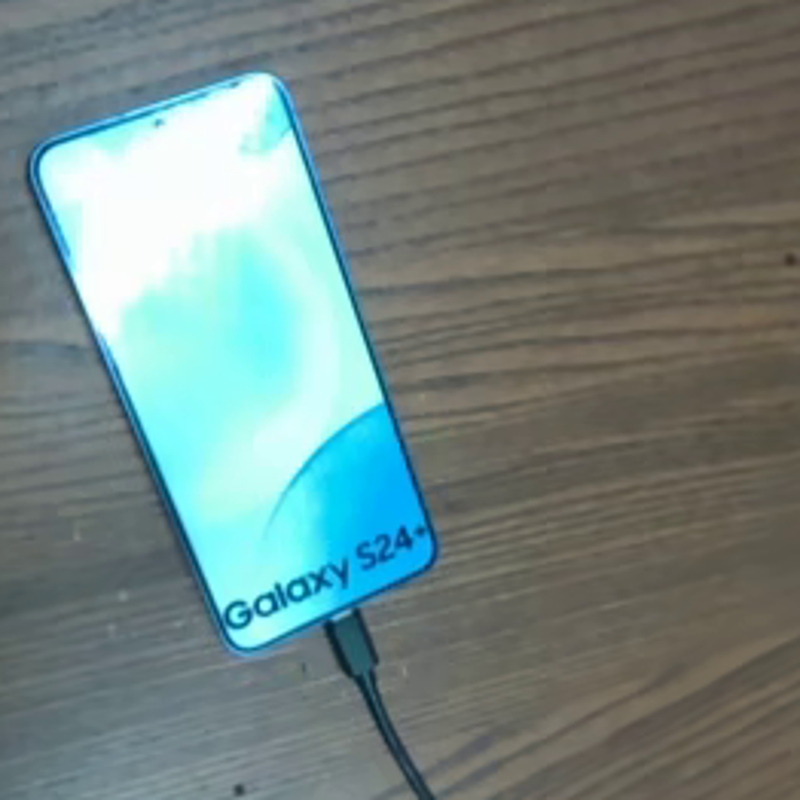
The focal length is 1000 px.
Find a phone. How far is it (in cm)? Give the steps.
Pixel: (178, 184)
Endpoints: (150, 109), (323, 617)
Apparent size = √((323 − 150)² + (617 − 109)²) = 537 px
Physical size ≈ 15.6 cm
Distance = focal length × physical size / apparent size = 1000 × 15.6 / 537 = 29.1 cm
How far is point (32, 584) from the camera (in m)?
0.289
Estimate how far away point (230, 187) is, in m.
0.280
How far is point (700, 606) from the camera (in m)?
0.375
